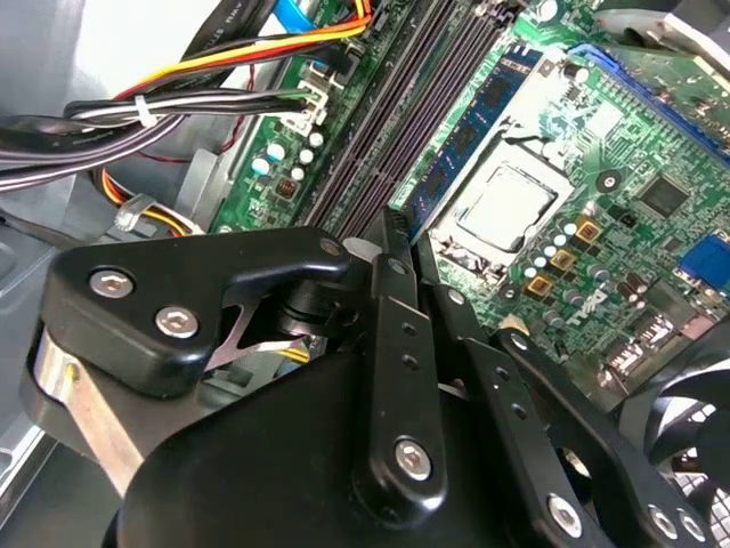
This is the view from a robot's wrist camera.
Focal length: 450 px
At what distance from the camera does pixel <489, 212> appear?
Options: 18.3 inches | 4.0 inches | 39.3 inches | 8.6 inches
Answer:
8.6 inches
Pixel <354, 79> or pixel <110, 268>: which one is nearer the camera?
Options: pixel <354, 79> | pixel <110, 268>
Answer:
pixel <110, 268>
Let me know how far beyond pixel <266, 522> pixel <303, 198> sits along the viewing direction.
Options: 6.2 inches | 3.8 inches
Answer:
6.2 inches
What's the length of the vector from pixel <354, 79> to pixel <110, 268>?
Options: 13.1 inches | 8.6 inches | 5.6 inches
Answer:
5.6 inches
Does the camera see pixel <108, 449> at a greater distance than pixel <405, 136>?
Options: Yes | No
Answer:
No
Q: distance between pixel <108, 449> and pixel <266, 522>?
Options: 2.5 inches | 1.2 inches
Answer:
1.2 inches
